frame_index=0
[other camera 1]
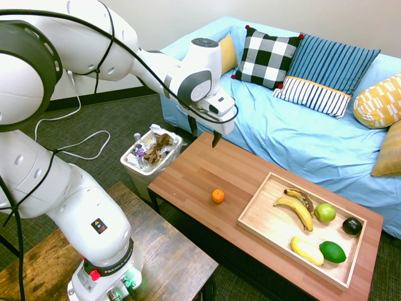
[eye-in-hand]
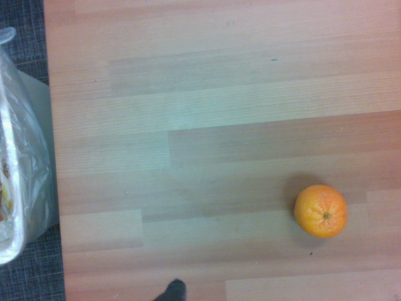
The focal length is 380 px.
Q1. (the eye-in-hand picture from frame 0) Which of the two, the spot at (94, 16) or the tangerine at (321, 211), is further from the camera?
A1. The spot at (94, 16).

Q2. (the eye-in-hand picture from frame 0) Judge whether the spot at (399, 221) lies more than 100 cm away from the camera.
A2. No.

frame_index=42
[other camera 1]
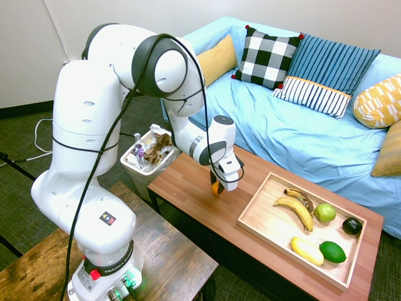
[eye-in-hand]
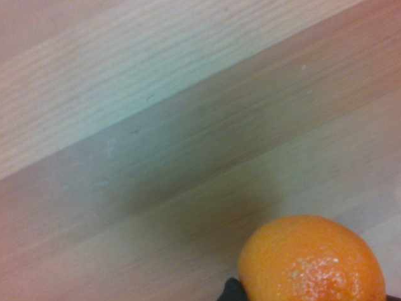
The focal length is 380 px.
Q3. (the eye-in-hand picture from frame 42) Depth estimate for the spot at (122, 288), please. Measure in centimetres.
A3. 16.1 cm.

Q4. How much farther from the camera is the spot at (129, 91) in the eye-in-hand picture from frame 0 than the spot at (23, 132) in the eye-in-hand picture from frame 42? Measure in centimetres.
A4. 26.4 cm.

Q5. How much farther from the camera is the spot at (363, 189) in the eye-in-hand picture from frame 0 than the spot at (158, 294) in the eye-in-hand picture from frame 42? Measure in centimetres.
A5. 23.6 cm.

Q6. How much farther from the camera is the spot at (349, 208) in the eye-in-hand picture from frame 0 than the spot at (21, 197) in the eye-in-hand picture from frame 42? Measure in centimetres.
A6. 24.9 cm.

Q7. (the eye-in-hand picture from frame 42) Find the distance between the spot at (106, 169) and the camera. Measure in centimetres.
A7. 15.1 cm.

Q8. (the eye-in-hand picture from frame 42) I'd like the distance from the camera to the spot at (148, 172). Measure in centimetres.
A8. 15.3 cm.

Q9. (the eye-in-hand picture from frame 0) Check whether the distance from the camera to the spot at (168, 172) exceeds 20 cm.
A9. Yes.

